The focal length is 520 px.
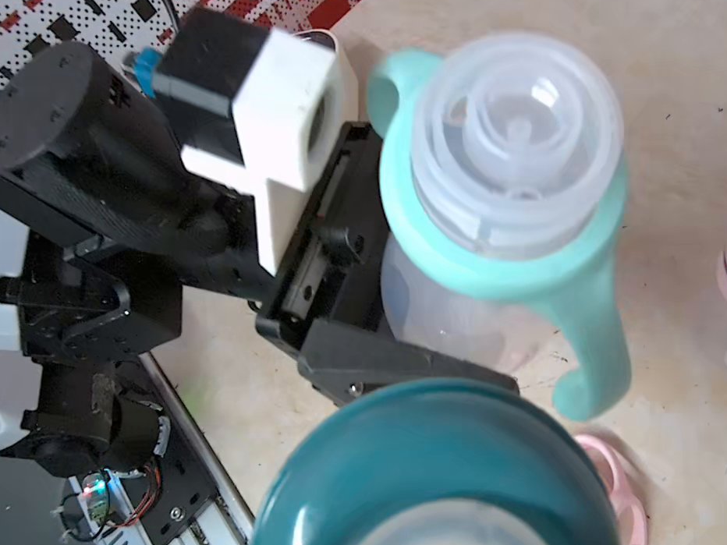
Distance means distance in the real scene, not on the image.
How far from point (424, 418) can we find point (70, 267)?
0.255 metres

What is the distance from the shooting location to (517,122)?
12.9 cm

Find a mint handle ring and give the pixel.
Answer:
(502, 273)

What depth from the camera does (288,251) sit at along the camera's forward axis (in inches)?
8.76

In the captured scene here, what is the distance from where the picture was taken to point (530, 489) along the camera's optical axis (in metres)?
0.077

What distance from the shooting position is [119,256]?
271mm

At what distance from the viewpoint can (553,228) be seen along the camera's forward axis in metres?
0.122

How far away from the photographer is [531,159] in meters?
0.122

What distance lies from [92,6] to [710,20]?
2.174 ft

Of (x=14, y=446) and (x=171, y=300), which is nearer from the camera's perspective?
(x=171, y=300)

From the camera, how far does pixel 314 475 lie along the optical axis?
8.2 cm

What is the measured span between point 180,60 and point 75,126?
0.212 ft

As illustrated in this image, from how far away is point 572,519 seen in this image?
0.076 metres

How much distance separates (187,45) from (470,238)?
0.099 m

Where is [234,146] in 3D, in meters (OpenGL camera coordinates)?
(-0.037, 0.035, -0.167)

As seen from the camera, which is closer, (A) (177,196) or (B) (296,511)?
(B) (296,511)

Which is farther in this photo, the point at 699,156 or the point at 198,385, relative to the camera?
the point at 198,385

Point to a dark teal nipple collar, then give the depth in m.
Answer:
(388, 475), 0.079 m

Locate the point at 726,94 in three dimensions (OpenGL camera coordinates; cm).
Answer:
(36.4, 16.6, -49.4)
